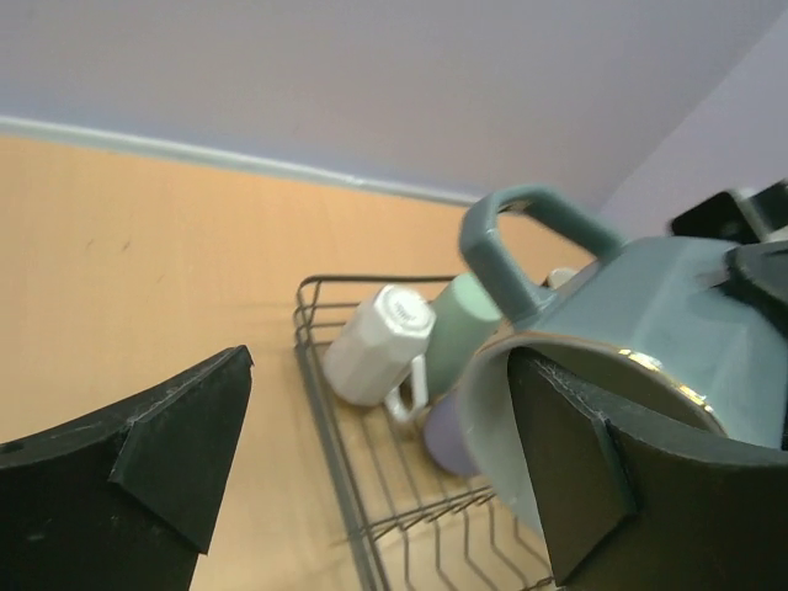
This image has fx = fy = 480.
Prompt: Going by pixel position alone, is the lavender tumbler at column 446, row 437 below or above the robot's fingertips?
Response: below

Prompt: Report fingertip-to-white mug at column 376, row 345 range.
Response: approx. 10.9in

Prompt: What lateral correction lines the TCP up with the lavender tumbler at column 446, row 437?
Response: right 2.1in

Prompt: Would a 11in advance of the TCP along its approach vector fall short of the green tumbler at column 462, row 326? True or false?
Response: false

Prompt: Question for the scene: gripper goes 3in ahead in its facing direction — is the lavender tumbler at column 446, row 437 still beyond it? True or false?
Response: true

